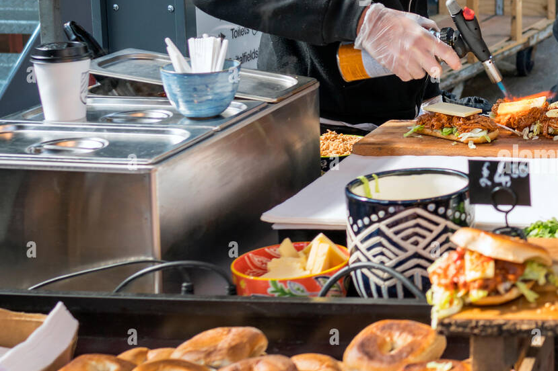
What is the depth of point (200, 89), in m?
2.34
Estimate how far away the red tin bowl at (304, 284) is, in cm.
209.5
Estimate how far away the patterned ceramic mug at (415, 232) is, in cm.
202.0
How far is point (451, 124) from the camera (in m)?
2.87
